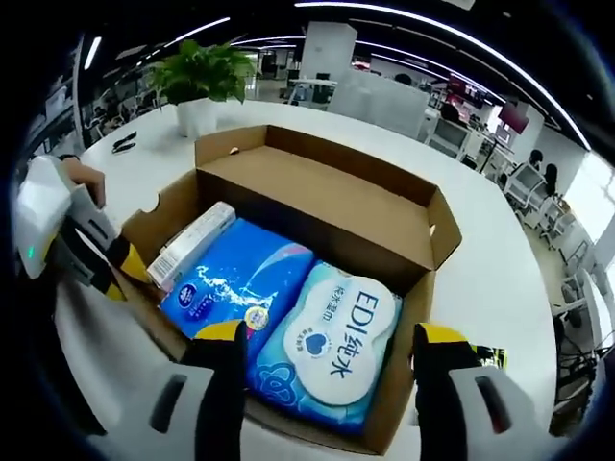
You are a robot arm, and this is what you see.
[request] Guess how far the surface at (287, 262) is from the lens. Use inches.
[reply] Depth: 7.2 inches.
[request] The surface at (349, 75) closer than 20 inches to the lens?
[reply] no
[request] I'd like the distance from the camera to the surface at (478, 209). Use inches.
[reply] 17.5 inches, roughly.
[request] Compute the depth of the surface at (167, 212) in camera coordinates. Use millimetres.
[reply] Somewhere near 195 millimetres.
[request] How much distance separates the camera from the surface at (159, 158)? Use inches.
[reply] It's roughly 15.9 inches from the lens.
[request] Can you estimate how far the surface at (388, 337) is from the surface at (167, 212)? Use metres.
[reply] It comes to 0.274 metres.
